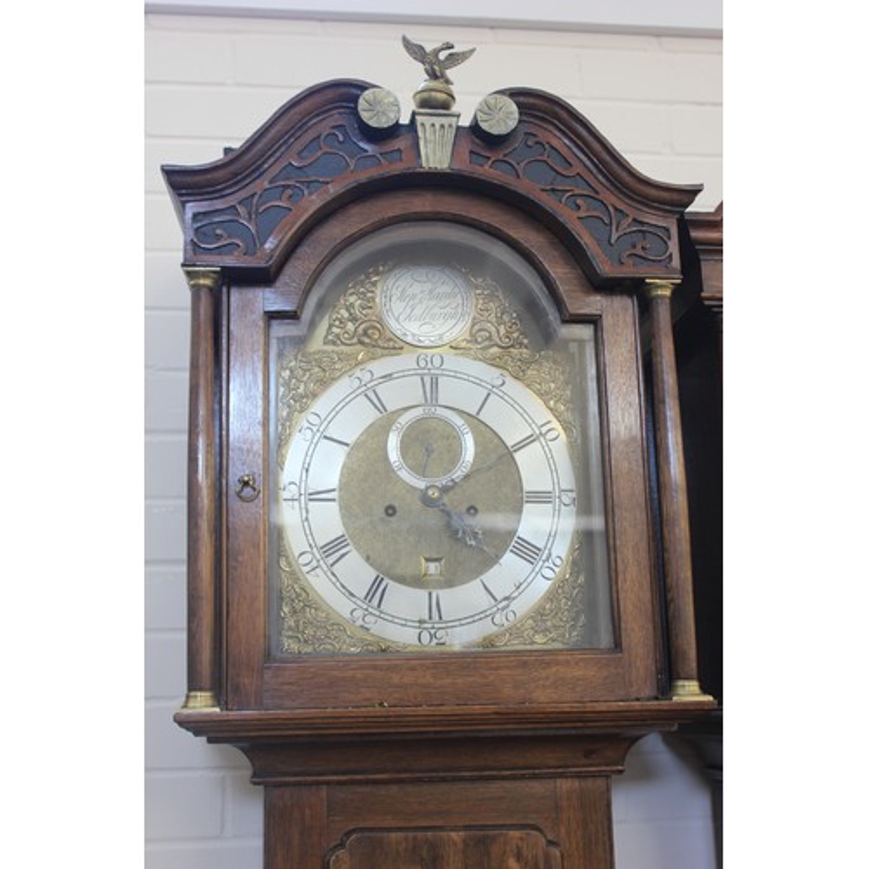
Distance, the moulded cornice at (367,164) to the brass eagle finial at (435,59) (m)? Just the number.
0.129

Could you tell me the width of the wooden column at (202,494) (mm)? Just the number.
26

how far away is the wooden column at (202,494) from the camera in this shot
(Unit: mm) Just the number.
1646

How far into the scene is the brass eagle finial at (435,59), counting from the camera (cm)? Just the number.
173.5

